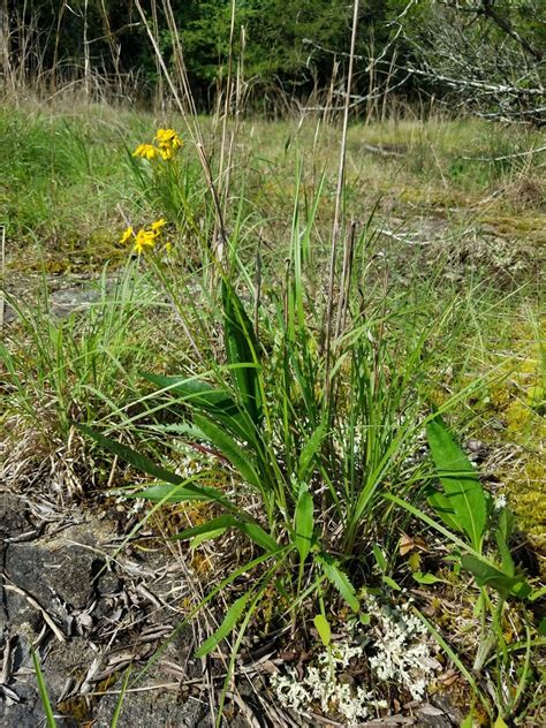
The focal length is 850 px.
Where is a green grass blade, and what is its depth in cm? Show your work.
Pixel: (43, 690)
Edge pixels: (31, 645), (52, 727)
Size in pixels = √((52 - 31)² + (727 - 645)²) = 85 px
Real size ≈ 4.3 cm
Distance = focal length × real size / size in pixels = 850 × 4.3 / 85 = 43.0 cm
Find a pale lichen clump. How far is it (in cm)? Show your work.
Pixel: (384, 661)
Edge pixels: (282, 705), (426, 635)
Size in pixels = √((426 - 282)² + (705 - 635)²) = 160 px
Real size ≈ 9.9 cm
Distance = focal length × real size / size in pixels = 850 × 9.9 / 160 = 52.6 cm
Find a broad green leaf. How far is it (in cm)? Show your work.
Pixel: (242, 351)
Edge pixels: (225, 279), (256, 424)
Size in pixels = √((256 - 225)² + (424 - 279)²) = 148 px
Real size ≈ 9.7 cm
Distance = focal length × real size / size in pixels = 850 × 9.7 / 148 = 55.7 cm
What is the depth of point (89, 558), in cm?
59.7
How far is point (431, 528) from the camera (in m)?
0.59
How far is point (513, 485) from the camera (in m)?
0.64
